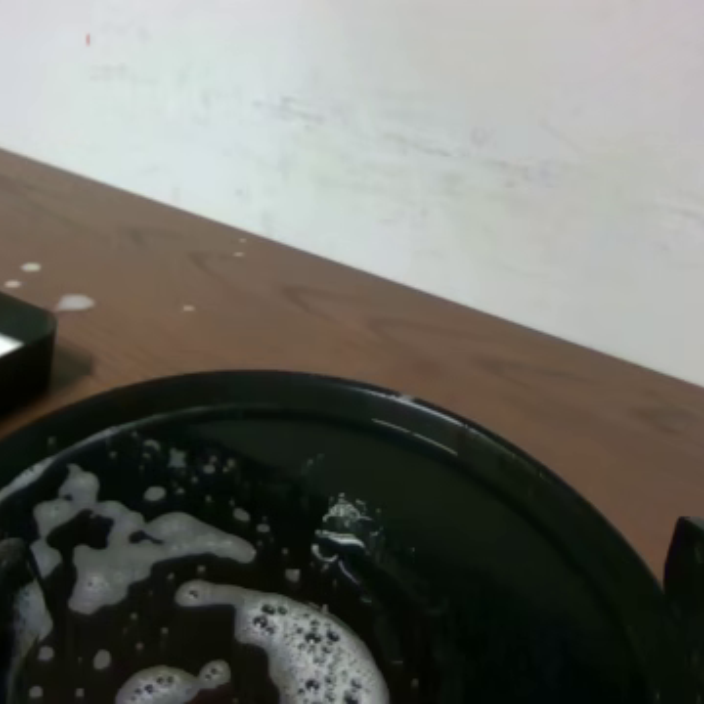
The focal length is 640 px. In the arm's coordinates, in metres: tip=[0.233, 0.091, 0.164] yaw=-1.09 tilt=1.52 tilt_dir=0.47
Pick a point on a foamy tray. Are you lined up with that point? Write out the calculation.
Foamy tray: at (302, 392)
Going straight down, the gripper lands: below the picture
Gap right in the picture ≈ -0.002 m
Gap up in the picture ≈ 0.299 m
Picture right, in the arm's axes = (cos(yaw), sin(yaw)) = (cos(-1.09), sin(-1.09)) = (0.462, -0.887)
Picture up, in the arm's axes = (-sin(yaw), cos(yaw)) = (0.887, 0.462)
Move = gap right * picture right + gap up * picture up = -0.002 * (0.462, -0.887) + 0.299 * (0.887, 0.462) = (0.264, 0.140) m
New position = tip + move = (0.233, 0.091) + (0.264, 0.140) = (0.497, 0.231) m
Distance to move = sqrt(0.264^2 + 0.140^2) = 0.299 m
Lined up (within 0.02 m)? 0.299 >= 0.02, so no
